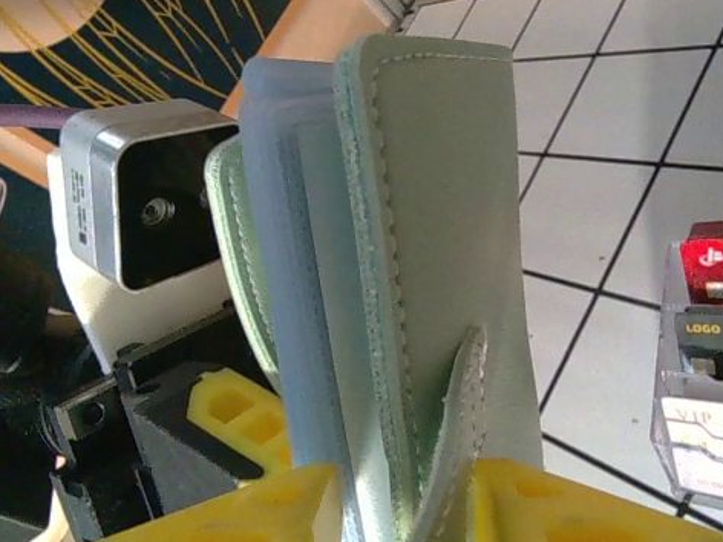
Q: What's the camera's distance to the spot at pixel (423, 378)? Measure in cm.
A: About 9.5 cm
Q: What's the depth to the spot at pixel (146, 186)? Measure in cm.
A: About 15.1 cm
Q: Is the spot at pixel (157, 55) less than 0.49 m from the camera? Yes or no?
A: No
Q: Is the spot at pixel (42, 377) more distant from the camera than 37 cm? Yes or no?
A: No
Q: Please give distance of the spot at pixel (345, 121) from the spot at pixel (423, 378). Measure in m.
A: About 0.041 m
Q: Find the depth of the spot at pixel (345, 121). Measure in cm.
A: About 8.3 cm
